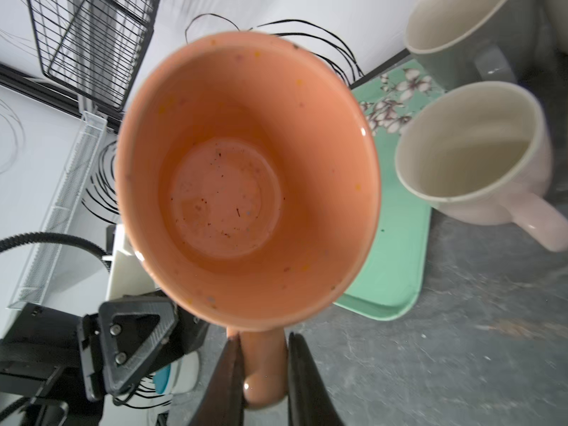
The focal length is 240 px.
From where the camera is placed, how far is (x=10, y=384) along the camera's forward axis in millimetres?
205

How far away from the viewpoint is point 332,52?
419mm

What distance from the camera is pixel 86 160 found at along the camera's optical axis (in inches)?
23.52

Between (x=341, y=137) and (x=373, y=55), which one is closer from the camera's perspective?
(x=341, y=137)

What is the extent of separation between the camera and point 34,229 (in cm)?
54.0

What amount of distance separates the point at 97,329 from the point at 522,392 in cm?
33.8

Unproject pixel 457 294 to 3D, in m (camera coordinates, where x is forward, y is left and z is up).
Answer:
(0.235, -0.160, -0.071)

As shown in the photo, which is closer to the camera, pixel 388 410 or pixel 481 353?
pixel 481 353

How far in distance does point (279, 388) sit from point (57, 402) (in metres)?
0.30

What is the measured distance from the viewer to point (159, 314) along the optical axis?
176mm

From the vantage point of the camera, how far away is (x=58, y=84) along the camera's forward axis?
58.4 centimetres

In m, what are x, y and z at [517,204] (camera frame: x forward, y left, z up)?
(0.152, -0.137, 0.005)

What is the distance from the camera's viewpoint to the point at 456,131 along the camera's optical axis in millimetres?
215

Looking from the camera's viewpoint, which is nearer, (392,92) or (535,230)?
(535,230)

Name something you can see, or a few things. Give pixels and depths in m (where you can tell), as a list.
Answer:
- green tray (392,258): 0.286 m
- cream mug (470,155)

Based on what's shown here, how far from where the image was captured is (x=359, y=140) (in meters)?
0.08

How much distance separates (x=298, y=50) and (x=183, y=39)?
0.49m

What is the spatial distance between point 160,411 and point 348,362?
26.84 inches
